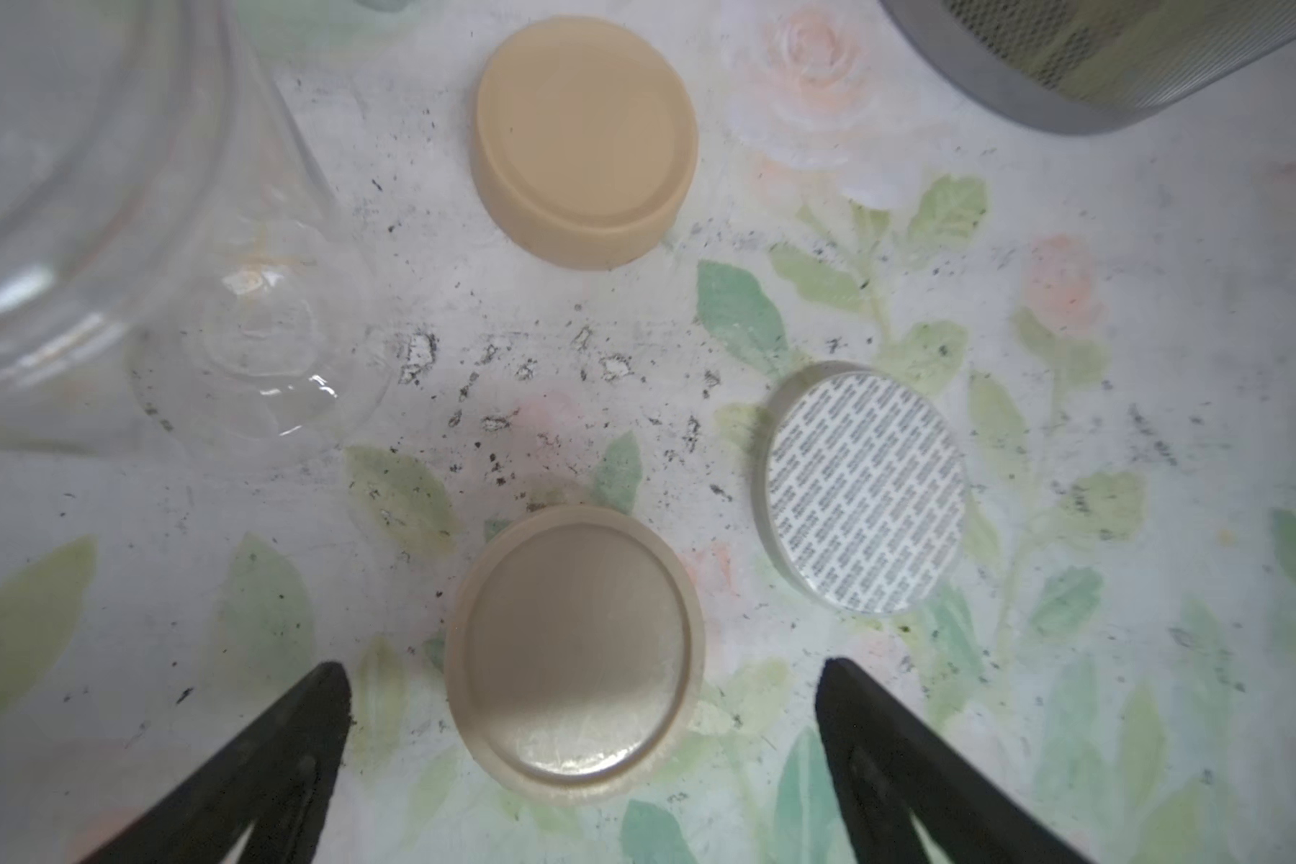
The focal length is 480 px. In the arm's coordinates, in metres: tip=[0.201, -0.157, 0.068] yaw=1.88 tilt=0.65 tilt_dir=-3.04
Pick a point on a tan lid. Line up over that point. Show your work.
Tan lid: at (573, 650)
Spot straight below the gripper: (567, 630)
Error right in the picture ~ 0.001 m
Error up in the picture ~ -0.006 m
Picture right, in the arm's axes = (cos(yaw), sin(yaw)) = (cos(1.88), sin(1.88)) = (-0.304, 0.953)
Picture up, in the arm's axes = (-sin(yaw), cos(yaw)) = (-0.953, -0.304)
Move = error right * picture right + error up * picture up = 0.001 * (-0.304, 0.953) + (-0.006) * (-0.953, -0.304) = (0.005, 0.003) m
Target = tip + move = (0.201, -0.157) + (0.005, 0.003) = (0.206, -0.154) m
Distance to move = sqrt(0.005**2 + 0.003**2) = 0.006 m
Lined up to begin with (within 0.02 m)? 0.006 < 0.02, so yes
